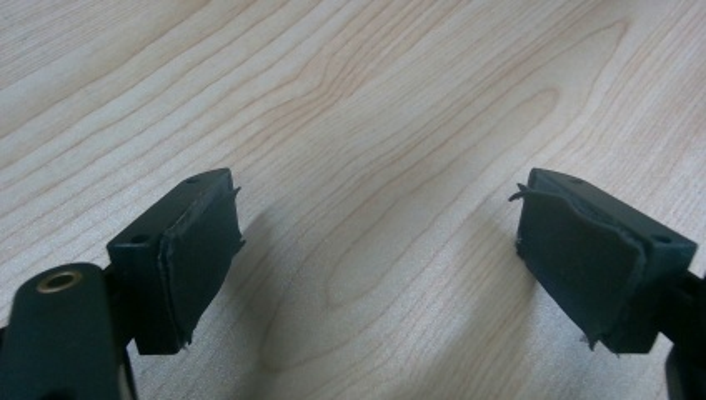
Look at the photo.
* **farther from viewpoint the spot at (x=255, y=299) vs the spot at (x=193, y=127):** spot at (x=193, y=127)
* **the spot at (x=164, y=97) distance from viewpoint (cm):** 12
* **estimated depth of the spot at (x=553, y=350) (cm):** 10
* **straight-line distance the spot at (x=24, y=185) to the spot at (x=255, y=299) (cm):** 8
